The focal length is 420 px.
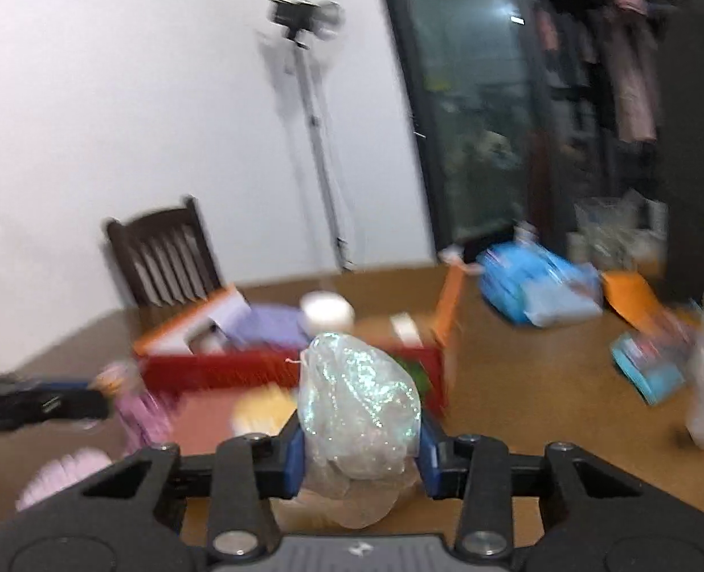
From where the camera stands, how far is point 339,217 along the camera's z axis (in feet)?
6.513

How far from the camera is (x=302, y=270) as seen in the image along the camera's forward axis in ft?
6.644

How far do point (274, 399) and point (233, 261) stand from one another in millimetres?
1357

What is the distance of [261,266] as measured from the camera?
67.29 inches

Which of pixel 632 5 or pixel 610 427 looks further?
pixel 632 5

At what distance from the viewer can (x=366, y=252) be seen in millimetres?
2016

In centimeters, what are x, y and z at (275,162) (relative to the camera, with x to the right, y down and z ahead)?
(-35.1, -56.8, 186.8)

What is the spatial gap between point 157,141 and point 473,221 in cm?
145.1

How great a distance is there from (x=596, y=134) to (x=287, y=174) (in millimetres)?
2494

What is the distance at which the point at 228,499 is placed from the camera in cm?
6.9

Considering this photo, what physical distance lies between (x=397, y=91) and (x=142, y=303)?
1397mm

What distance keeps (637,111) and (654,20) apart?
0.747 m

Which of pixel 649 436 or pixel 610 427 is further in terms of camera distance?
pixel 610 427

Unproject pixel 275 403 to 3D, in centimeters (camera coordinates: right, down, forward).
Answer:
(-4.6, 6.9, 24.4)

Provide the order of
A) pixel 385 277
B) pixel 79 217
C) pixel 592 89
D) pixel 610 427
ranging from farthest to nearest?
pixel 592 89, pixel 79 217, pixel 385 277, pixel 610 427

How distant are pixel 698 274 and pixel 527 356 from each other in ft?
0.689

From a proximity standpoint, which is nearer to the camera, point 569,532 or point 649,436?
point 569,532

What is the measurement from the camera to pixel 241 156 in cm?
162.0

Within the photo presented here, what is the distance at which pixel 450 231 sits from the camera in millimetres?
1982

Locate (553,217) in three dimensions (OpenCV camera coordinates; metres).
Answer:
(0.758, -0.268, 1.460)

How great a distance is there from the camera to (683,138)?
0.330 meters

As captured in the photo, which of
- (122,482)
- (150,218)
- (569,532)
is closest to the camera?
(569,532)

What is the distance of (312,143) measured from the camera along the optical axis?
5.795 feet
